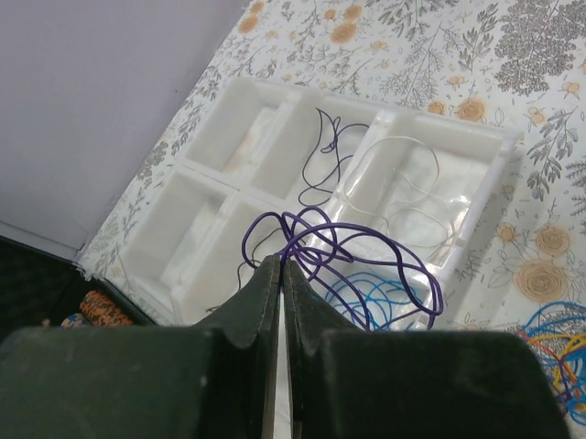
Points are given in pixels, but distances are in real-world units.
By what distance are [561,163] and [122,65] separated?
606 mm

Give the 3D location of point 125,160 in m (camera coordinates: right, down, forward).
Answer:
(-0.279, -0.109, 0.624)

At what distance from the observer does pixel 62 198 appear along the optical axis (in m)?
0.568

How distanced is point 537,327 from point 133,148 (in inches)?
24.58

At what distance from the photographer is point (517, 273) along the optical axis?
1.119 feet

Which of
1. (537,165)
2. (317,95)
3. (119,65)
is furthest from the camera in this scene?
(119,65)

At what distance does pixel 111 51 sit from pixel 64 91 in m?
0.094

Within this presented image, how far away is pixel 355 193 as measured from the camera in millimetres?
355

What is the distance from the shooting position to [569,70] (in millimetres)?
388

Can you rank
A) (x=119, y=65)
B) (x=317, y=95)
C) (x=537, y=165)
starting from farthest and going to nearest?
1. (x=119, y=65)
2. (x=317, y=95)
3. (x=537, y=165)

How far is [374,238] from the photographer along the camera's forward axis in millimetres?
337

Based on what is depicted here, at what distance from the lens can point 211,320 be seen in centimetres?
8.2

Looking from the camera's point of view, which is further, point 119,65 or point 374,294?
point 119,65

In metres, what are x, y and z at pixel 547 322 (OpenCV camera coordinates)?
(0.234, 0.089, 0.317)

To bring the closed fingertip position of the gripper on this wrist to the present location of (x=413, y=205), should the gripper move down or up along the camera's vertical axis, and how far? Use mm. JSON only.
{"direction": "up", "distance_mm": 38}

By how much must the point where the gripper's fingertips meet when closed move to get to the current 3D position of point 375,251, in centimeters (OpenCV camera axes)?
(8.4, 0.8, 18.0)

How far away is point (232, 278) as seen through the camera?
1.465ft

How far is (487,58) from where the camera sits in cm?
43.3

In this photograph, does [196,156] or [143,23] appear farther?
[143,23]

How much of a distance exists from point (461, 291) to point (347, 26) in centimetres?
42.4

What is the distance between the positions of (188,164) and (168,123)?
8.83 inches

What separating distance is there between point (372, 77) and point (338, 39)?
0.338 ft

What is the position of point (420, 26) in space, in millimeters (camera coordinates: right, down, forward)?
(187, -272, 491)

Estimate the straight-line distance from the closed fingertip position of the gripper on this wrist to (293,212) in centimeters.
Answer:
23.0

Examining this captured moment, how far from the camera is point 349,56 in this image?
1.722 feet

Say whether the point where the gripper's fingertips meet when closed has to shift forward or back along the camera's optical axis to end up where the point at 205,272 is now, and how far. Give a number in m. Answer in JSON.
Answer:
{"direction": "forward", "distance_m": 0.257}

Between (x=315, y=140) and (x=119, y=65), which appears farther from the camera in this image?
(x=119, y=65)
